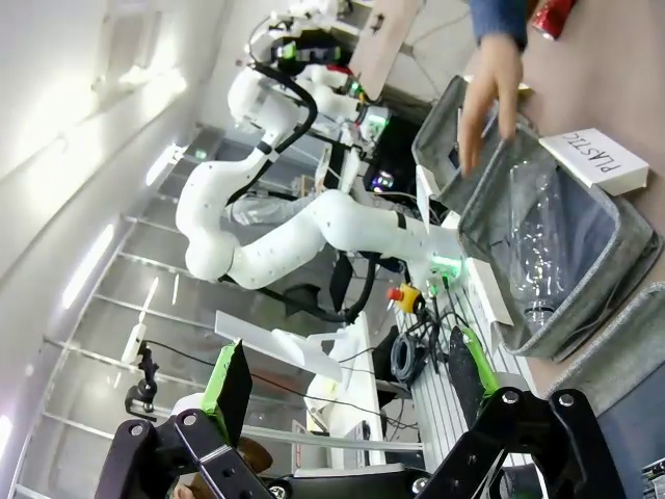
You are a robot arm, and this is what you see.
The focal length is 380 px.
Need the camera-distance difference: pixel x=237, y=298 minus pixel x=477, y=252. Report lengths in centimeters. Roughly is fine. Don't use digits.
Two hundred ninety-two centimetres
Compute the depth of pixel x=80, y=108 in camera coordinates. Report lengths in centimeters. Roughly is fine. Don't use digits.
Two hundred eighteen centimetres
Pixel x=60, y=429 closer than pixel x=60, y=226? Reply YES or NO.
YES
Of pixel x=153, y=179 and pixel x=143, y=132, which is a longer way from the camera?
Pixel x=153, y=179
